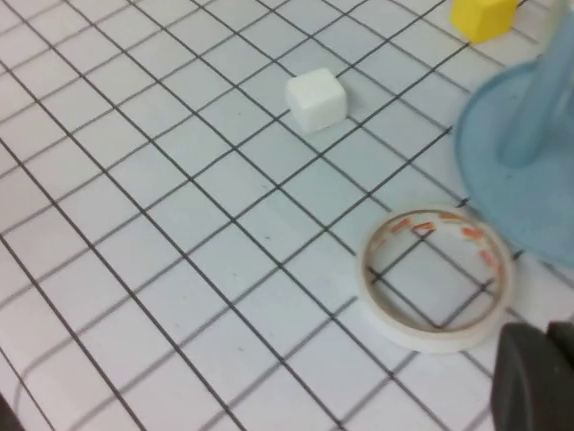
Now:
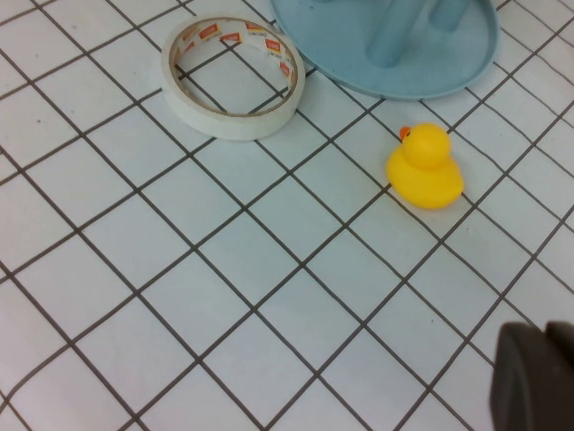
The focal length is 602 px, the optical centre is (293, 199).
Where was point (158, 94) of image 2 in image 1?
[353, 304]
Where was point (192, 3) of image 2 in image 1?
[378, 191]
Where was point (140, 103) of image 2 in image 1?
[336, 317]
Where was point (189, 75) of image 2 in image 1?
[383, 276]
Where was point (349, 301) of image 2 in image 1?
out of view
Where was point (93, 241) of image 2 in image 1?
out of view
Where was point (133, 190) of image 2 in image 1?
[335, 425]
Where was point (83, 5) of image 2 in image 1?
[273, 211]
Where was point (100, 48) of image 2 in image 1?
[293, 257]
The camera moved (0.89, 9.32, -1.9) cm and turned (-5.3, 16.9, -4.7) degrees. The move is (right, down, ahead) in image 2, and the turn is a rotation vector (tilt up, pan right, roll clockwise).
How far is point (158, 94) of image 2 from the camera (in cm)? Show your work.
Same point in image 1: (353, 304)
Lens distortion: small
Without the rotation = (353, 304) rotated by (5.3, -16.9, 4.7) degrees = (167, 245)
Disparity in y = 245 − 94 = 151 px
Pixels from centre = 245 − 199 = 46 px
Depth = (focal length × move down − pixels from centre × move ahead) / disparity = (602 × 9.32 − 46 × (-1.9)) / 151 = (5610.64 − (-87.4)) / 151 = 5698.04 / 151 = 37.7 cm
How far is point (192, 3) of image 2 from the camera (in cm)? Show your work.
Same point in image 1: (378, 191)
Lens distortion: small
Without the rotation = (378, 191) rotated by (5.3, -16.9, 4.7) degrees = (202, 134)
Disparity in y = 134 − 3 = 131 px
Pixels from centre = 134 − 199 = -65 px
Depth = (focal length × move down − pixels from centre × move ahead) / disparity = (602 × 9.32 − (-65) × (-1.9)) / 131 = (5610.64 − 123.5) / 131 = 5487.14 / 131 = 41.9 cm
